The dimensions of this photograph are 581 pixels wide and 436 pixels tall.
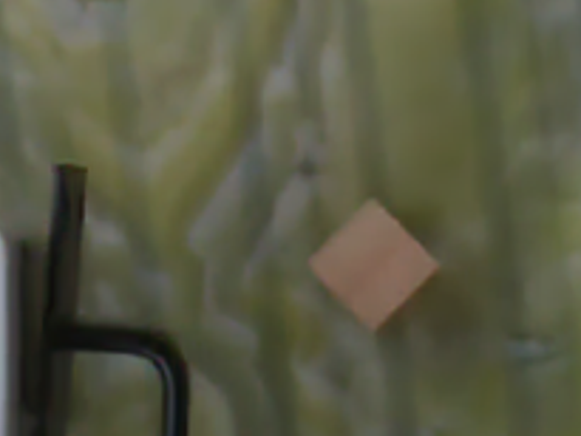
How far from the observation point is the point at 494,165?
1.394 ft

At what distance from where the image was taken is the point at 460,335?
424 millimetres

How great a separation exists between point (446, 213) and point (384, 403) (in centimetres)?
6.6

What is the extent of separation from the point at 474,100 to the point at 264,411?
12.5cm

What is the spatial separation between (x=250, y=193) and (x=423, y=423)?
9.5 centimetres

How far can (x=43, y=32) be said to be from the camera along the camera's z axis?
0.423 m

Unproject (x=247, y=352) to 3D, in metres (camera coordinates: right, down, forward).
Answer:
(-0.014, 0.044, 0.423)

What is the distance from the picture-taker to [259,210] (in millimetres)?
424

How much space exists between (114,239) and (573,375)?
0.521 feet

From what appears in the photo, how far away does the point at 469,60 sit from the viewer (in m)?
0.425

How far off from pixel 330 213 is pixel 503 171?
59 millimetres

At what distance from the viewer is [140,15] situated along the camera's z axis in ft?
1.390

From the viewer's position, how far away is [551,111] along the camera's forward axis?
425 mm

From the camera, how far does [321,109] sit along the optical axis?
424mm

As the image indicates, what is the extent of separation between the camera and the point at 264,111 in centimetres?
42.4

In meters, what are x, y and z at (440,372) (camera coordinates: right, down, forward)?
(0.050, 0.051, 0.424)

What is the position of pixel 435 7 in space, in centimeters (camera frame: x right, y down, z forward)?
(4.8, -7.0, 42.5)

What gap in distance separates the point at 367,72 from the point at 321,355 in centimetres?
9.5
